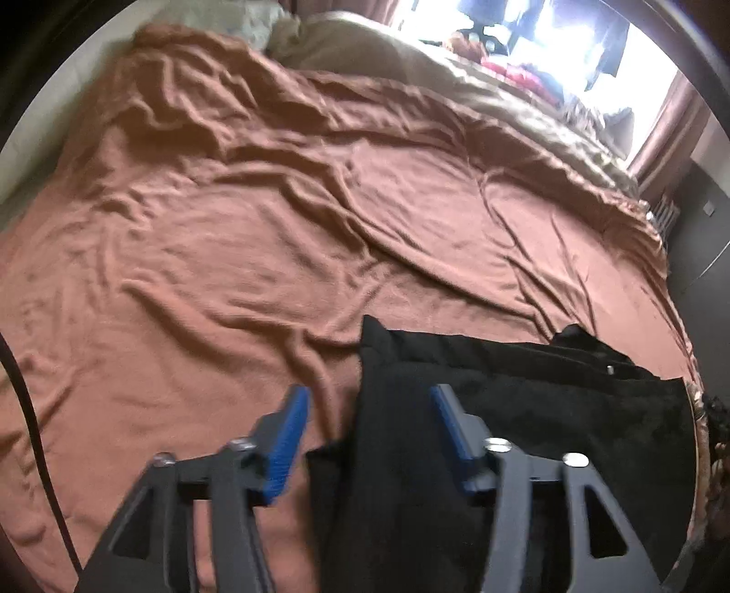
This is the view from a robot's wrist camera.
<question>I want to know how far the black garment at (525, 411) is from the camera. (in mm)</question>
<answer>About 156 mm.</answer>
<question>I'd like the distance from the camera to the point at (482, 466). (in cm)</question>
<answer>6.8 cm, roughly.</answer>
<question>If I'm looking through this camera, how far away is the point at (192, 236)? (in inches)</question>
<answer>Approximately 8.6 in.</answer>
